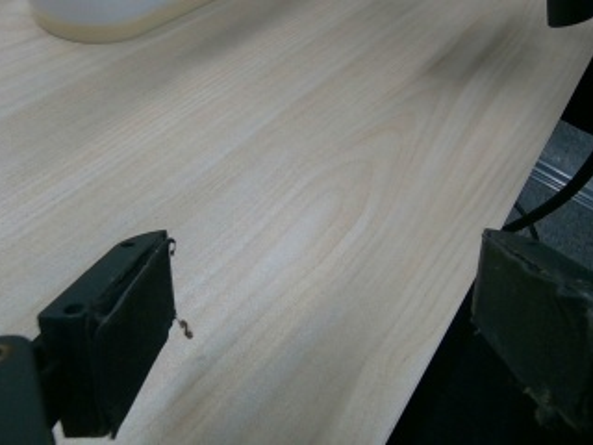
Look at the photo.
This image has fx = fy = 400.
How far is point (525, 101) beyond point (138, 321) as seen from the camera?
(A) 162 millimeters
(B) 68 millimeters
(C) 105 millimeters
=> (A) 162 millimeters
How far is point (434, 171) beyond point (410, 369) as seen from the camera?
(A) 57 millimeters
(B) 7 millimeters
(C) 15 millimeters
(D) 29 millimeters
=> (A) 57 millimeters
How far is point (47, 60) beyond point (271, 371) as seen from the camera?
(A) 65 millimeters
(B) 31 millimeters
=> (A) 65 millimeters
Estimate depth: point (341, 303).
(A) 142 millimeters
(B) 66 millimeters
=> (A) 142 millimeters
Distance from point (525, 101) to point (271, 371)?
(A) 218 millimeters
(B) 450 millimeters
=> (A) 218 millimeters
